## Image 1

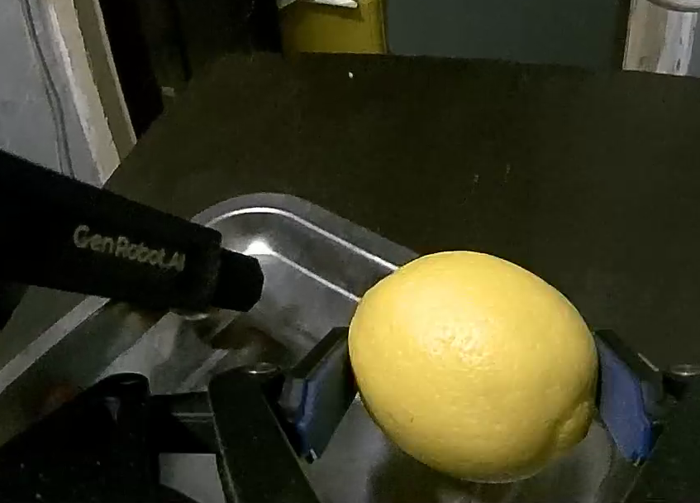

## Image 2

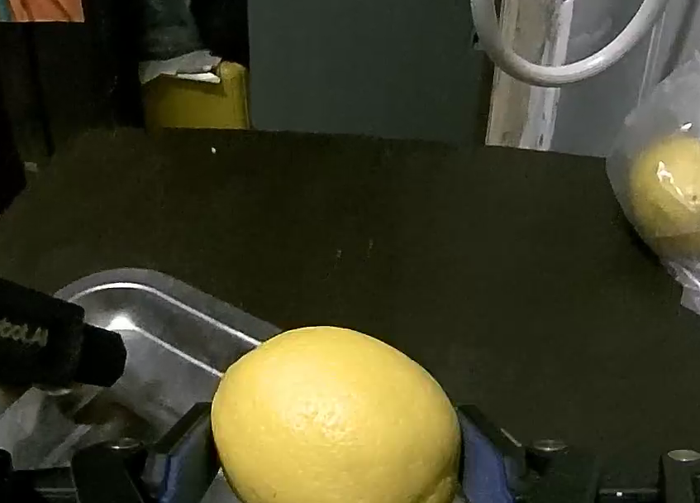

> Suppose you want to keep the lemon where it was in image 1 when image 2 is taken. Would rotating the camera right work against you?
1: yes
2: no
1
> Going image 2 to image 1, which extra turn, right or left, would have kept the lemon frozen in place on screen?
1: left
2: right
2
